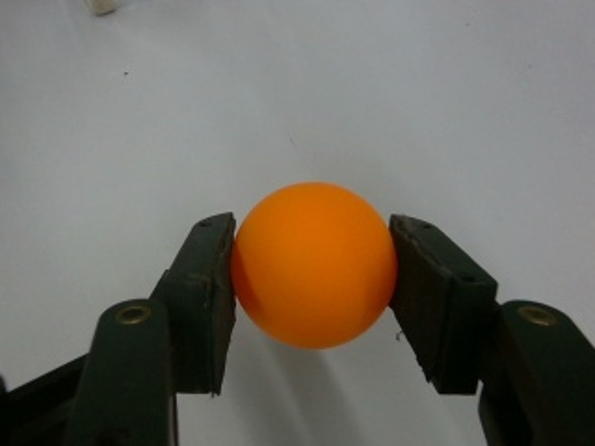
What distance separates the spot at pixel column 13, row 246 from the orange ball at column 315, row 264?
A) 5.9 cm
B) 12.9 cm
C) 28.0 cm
B
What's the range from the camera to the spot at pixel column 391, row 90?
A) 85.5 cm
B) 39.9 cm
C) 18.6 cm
C
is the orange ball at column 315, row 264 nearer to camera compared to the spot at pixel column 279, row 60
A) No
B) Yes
B
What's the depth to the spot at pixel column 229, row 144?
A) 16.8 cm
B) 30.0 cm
A
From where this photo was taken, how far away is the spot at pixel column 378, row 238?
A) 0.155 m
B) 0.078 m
B
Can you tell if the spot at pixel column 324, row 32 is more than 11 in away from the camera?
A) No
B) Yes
A
